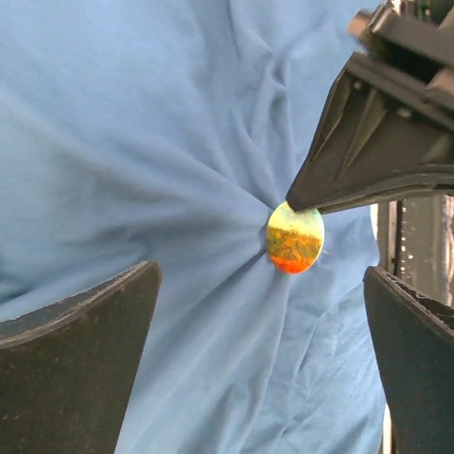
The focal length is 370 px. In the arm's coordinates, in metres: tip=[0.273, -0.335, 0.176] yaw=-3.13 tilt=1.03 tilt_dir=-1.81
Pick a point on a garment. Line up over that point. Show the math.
Garment: at (145, 128)
Where the gripper would land: (190, 268)
Gap right in the image ≈ -0.040 m
Gap up in the image ≈ 0.106 m
Image right, in the arm's axes = (cos(yaw), sin(yaw)) = (cos(-3.13), sin(-3.13)) = (-1.000, -0.012)
Image up, in the arm's axes = (-sin(yaw), cos(yaw)) = (0.012, -1.000)
Move = gap right * image right + gap up * image up = -0.040 * (-1.000, -0.012) + 0.106 * (0.012, -1.000) = (0.041, -0.106) m
Goal = tip + move = (0.273, -0.335) + (0.041, -0.106) = (0.314, -0.441) m
Distance to move = sqrt(0.041^2 + (-0.106)^2) = 0.114 m
Lined up before the move (within 0.02 m)? 0.114 >= 0.02, so no
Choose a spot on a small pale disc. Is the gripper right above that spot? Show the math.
Small pale disc: at (293, 234)
Where the gripper would land: (190, 268)
Gap right in the image ≈ 0.038 m
Gap up in the image ≈ 0.021 m
Image right, in the arm's axes = (cos(yaw), sin(yaw)) = (cos(-3.13), sin(-3.13)) = (-1.000, -0.012)
Image up, in the arm's axes = (-sin(yaw), cos(yaw)) = (0.012, -1.000)
Move = gap right * image right + gap up * image up = 0.038 * (-1.000, -0.012) + 0.021 * (0.012, -1.000) = (-0.038, -0.021) m
Goal = tip + move = (0.273, -0.335) + (-0.038, -0.021) = (0.235, -0.356) m
Distance to move = sqrt((-0.038)^2 + (-0.021)^2) = 0.043 m
Lined up (within 0.02 m)? 0.043 >= 0.02, so no
